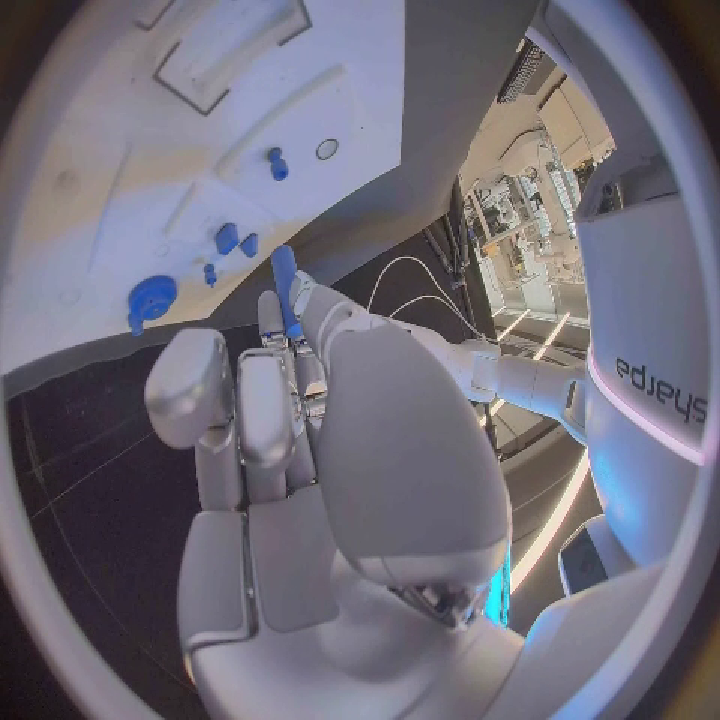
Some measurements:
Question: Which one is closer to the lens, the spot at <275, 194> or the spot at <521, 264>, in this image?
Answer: The spot at <275, 194>.

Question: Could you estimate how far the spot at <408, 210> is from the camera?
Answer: Roughly 39.9 cm.

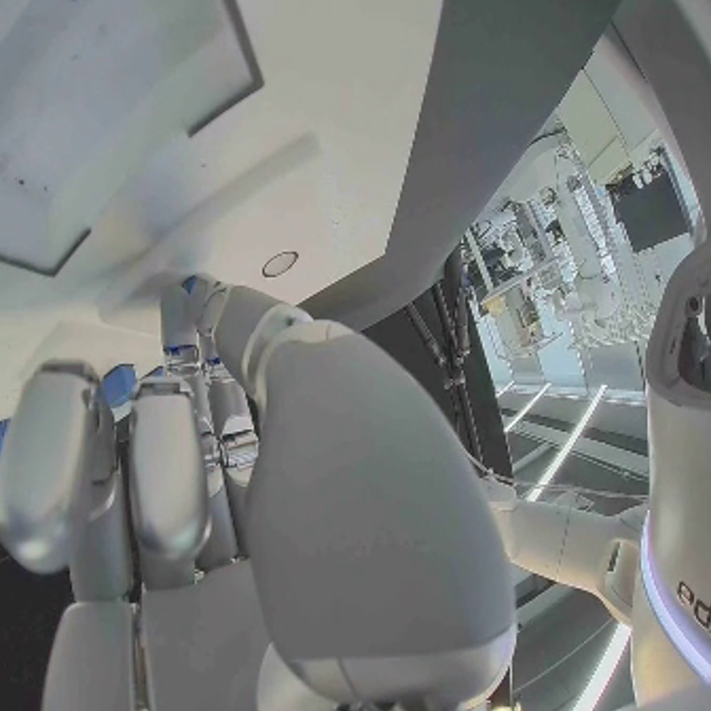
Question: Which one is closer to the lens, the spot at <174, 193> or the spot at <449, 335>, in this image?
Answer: The spot at <174, 193>.

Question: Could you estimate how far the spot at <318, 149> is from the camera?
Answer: Roughly 9.9 cm.

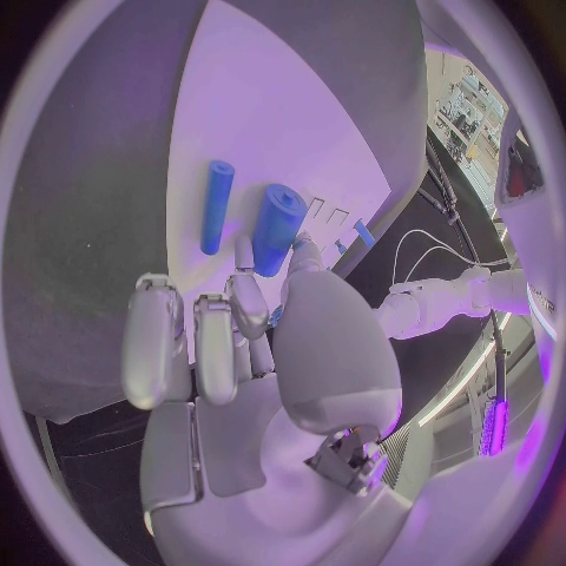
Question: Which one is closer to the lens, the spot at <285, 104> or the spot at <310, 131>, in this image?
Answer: The spot at <285, 104>.

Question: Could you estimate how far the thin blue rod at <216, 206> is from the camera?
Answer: Roughly 8.1 cm.

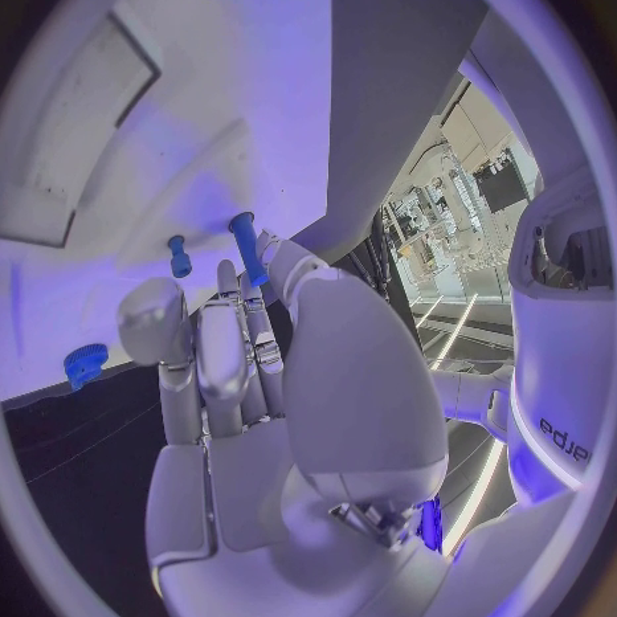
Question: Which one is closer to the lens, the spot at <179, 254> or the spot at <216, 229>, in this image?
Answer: The spot at <179, 254>.

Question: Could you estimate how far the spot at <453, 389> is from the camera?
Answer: Roughly 30.2 cm.

